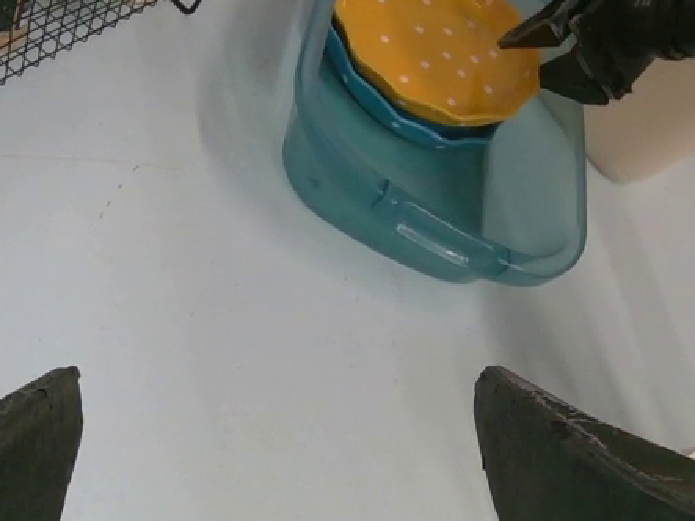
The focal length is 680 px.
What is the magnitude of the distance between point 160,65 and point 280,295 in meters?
0.190

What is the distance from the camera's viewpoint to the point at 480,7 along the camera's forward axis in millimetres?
655

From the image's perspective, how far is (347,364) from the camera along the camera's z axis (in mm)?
455

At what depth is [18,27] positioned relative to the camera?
37.0cm

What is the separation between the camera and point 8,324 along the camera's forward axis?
345mm

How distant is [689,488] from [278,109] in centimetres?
47.9

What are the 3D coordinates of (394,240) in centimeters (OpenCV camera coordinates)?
(3.1, -1.3, 47.3)

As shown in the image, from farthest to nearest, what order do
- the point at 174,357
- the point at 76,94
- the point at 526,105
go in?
1. the point at 526,105
2. the point at 76,94
3. the point at 174,357

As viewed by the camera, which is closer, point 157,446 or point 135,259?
point 157,446

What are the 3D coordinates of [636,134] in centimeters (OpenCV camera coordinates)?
(28.3, -12.4, 70.3)

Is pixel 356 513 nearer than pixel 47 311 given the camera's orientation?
No

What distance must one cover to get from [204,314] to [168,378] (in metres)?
0.050

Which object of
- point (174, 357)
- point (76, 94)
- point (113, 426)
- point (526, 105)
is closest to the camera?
point (113, 426)

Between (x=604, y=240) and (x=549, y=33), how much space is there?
0.236 meters

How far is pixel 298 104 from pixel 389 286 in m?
0.155

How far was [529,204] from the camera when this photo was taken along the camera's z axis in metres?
0.582

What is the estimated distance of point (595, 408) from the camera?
0.573m

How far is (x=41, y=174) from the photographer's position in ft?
1.294

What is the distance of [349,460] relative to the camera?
1.383ft

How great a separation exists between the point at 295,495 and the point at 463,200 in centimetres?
31.3

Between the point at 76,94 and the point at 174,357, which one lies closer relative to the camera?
the point at 174,357

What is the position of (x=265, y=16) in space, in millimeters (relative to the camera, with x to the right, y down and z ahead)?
(-70, -203, 572)

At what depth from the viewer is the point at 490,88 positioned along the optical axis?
2.011 ft
